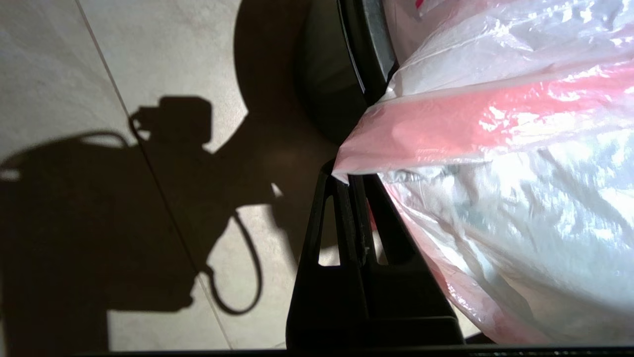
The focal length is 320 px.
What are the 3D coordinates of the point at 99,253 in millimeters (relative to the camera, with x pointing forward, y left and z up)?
(349, 236, -77)

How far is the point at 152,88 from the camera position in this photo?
1.121ft

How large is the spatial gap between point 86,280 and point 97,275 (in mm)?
12

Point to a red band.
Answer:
(470, 123)

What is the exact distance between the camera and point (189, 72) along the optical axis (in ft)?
1.141

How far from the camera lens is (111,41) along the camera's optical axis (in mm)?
326

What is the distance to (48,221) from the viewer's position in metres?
0.334

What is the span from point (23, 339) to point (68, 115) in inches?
9.43

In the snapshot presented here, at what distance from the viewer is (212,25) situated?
34.6 centimetres

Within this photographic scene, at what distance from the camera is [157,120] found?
0.347m

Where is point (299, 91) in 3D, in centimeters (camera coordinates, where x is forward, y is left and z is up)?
(37.1, 2.0, 10.4)

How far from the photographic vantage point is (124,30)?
32.7cm

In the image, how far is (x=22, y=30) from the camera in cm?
30.6

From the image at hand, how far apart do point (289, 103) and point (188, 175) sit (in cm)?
14.0
